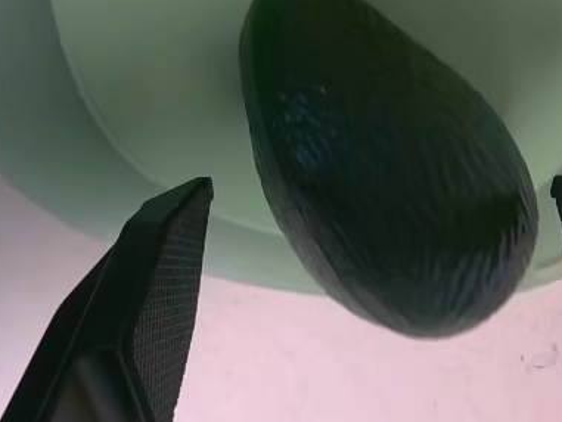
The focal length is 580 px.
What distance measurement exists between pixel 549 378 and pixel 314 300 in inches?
3.34

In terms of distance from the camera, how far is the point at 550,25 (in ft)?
0.497

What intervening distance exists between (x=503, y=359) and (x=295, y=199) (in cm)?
10.8

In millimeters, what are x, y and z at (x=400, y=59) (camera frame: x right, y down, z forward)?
(24, -30, 113)

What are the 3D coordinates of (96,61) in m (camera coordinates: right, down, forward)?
(-0.047, -0.038, 0.150)

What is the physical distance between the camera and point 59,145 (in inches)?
6.19

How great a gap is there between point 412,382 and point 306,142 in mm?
106

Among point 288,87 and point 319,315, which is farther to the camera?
point 319,315

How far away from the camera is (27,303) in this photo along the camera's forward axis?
171 mm

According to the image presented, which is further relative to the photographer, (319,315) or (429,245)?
(319,315)

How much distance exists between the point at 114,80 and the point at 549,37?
119 millimetres

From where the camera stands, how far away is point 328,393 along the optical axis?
7.30 inches

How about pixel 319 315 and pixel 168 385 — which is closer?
pixel 168 385

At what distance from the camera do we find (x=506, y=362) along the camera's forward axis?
0.610 feet

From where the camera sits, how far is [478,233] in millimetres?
110

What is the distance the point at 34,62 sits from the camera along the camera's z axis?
150 millimetres

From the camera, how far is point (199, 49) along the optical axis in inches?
5.93

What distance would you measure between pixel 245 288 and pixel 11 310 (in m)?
0.065

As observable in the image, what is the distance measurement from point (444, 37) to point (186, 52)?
7.0 centimetres

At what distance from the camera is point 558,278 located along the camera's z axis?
178 millimetres

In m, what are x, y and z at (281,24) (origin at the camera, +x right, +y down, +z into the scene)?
(0.000, -0.041, 0.124)
